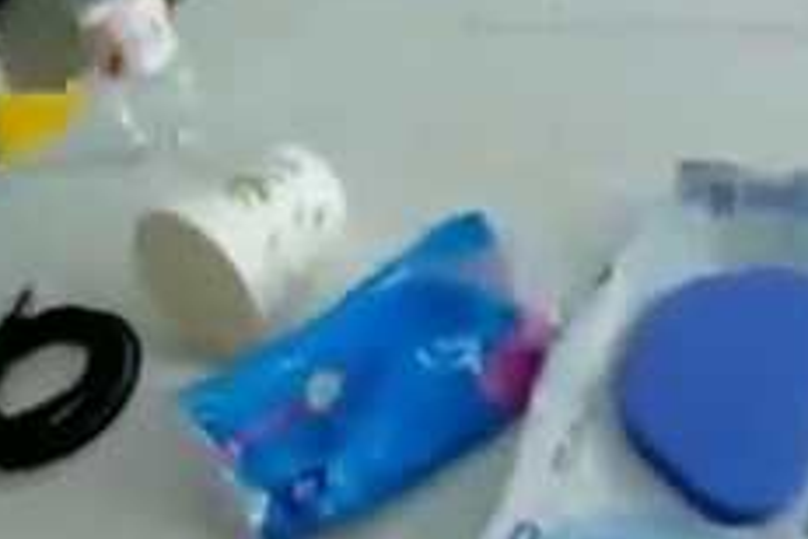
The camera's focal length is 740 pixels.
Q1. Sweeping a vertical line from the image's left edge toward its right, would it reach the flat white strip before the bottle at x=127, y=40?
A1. No.

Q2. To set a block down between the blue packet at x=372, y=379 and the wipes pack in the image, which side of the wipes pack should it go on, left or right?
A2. Left.

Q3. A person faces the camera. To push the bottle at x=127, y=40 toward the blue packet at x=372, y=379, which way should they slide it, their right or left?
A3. Left.

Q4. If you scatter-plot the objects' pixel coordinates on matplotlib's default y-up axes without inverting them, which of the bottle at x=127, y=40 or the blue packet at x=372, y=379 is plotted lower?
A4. The bottle.

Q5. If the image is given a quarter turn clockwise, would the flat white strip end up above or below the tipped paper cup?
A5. Below.

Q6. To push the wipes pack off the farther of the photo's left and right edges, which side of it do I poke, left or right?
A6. Right.

